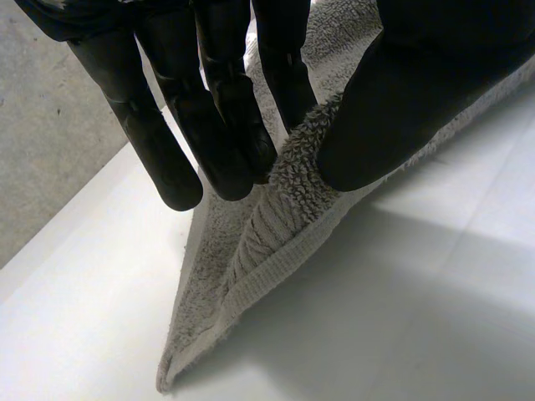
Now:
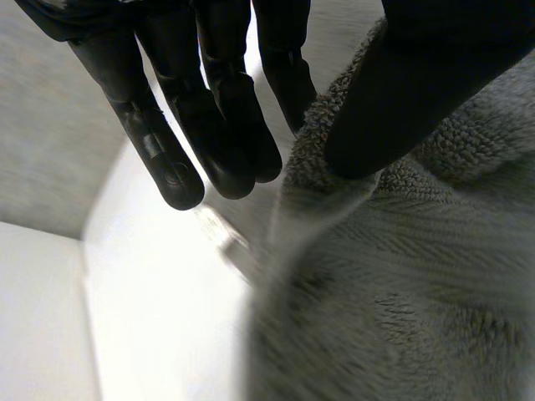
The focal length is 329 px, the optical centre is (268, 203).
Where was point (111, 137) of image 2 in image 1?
[34, 207]
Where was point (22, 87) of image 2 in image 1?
out of view
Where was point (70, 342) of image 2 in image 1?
out of view
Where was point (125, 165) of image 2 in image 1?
[38, 247]
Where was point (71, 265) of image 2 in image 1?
out of view
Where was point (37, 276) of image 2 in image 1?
out of view
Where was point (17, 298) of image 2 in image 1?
out of view
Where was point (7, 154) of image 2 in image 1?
out of view
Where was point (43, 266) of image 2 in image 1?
out of view
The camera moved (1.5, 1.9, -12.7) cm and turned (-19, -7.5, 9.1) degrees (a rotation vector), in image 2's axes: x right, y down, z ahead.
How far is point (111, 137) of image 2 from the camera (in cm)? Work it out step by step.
Match in image 1: (34, 207)
Lens distortion: small
Without the rotation = (34, 207) rotated by (19, 7.5, -9.1) degrees = (82, 132)
Parallax in x = 82 - 111 = -29 px
Pixels from centre = 82 - 268 = -186 px
Depth = (focal length * move right - pixels from centre * move ahead) / parallax = (329 * 1.5 - (-186) * (-12.7)) / (-29) = (493.5 - 2362.2) / (-29) = -1868.7 / (-29) = 64.4 cm
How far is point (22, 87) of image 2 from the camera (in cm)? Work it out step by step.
Match in image 1: out of view, so can't triangulate
Depth by eye: about 54.7 cm
